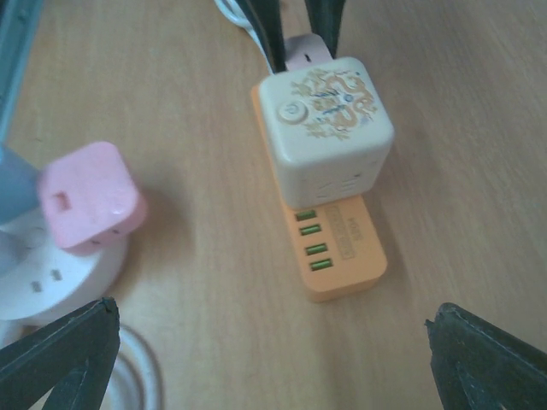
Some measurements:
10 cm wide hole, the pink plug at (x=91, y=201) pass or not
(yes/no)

Yes

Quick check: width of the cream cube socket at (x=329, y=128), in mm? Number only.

57

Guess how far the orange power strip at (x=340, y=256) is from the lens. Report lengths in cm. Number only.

18.9

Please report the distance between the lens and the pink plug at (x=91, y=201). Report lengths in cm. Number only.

20.1

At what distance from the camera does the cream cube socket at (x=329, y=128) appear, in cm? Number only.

15.5

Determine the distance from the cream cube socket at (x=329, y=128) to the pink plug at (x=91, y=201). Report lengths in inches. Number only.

5.7

